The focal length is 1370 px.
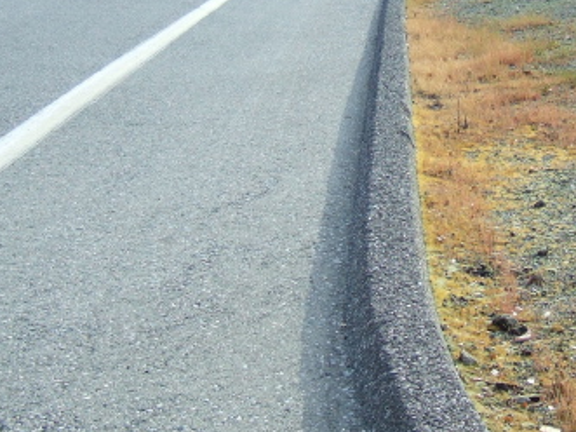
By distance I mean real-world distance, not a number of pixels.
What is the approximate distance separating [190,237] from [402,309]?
1378 millimetres

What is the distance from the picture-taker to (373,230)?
5093 mm

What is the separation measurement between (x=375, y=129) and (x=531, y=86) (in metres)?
1.89

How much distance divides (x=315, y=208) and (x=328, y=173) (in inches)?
24.3

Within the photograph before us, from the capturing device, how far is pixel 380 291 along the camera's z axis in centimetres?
439

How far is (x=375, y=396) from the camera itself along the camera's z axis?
3.75 m

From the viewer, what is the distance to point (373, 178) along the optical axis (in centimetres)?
587

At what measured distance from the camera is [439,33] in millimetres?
10600

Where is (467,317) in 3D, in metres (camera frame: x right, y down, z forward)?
(0.58, 0.33, 4.37)

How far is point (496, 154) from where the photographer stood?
265 inches

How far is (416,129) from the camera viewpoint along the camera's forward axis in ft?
24.0

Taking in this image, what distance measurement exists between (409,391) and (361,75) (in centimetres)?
559

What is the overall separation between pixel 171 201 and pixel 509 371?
2323 millimetres

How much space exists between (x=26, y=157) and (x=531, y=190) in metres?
2.36

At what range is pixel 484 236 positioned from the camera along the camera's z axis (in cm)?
530

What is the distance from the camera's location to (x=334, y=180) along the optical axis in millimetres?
6256

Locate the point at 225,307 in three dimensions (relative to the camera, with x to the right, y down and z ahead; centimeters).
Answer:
(-21, 31, 460)

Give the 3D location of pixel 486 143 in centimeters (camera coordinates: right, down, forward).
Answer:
(102, -37, 698)
